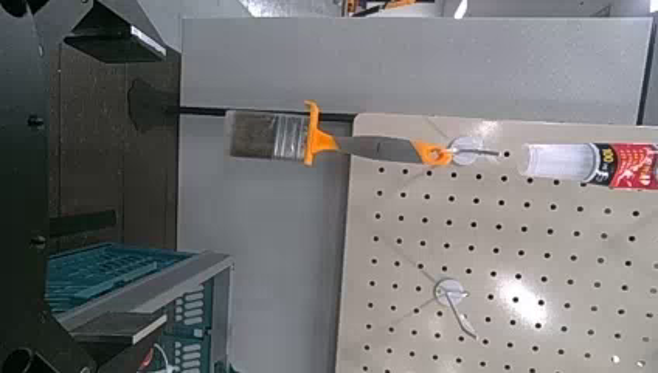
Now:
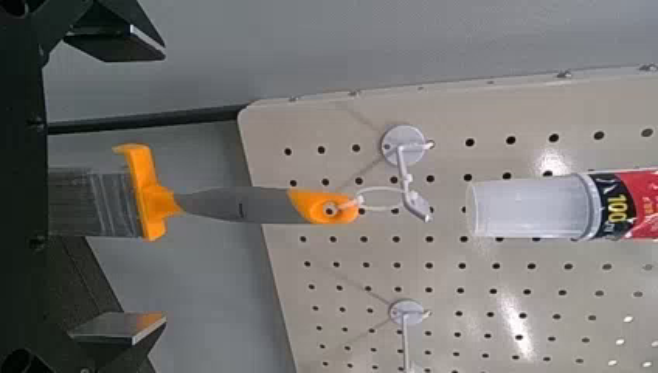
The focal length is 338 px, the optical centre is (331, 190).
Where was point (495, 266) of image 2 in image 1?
[520, 253]
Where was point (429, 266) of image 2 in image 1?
[471, 249]
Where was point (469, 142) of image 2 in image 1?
[506, 153]
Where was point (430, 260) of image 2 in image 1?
[472, 243]
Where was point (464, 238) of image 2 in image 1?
[499, 226]
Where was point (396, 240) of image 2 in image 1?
[449, 223]
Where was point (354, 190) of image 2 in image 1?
[425, 179]
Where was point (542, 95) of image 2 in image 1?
[552, 129]
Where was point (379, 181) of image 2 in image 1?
[444, 175]
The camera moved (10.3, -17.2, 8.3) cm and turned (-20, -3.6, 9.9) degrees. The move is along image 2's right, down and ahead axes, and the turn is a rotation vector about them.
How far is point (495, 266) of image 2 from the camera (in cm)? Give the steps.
Match in image 1: (520, 253)
Lens distortion: small
With the camera's turn undone = (520, 253) rotated by (20, 3.6, -9.9) degrees = (550, 97)
Shift in y = 97 - 266 = -169 px
Pixels from centre = 97 - 190 = -93 px
Depth = (focal length · move down - pixels from centre · move ahead) / shift = (338 · (-17.2) - (-93) · 8.3) / (-169) = (-5813.6 - (-771.9)) / (-169) = -5041.7 / (-169) = 29.8 cm
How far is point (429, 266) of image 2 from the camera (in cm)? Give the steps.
Match in image 1: (471, 249)
Lens distortion: small
With the camera's turn undone = (471, 249) rotated by (20, 3.6, -9.9) degrees = (497, 102)
Shift in y = 102 - 266 = -164 px
Pixels from centre = 102 - 190 = -88 px
Depth = (focal length · move down - pixels from centre · move ahead) / shift = (338 · (-17.2) - (-88) · 8.3) / (-164) = (-5813.6 - (-730.4)) / (-164) = -5083.2 / (-164) = 31.0 cm
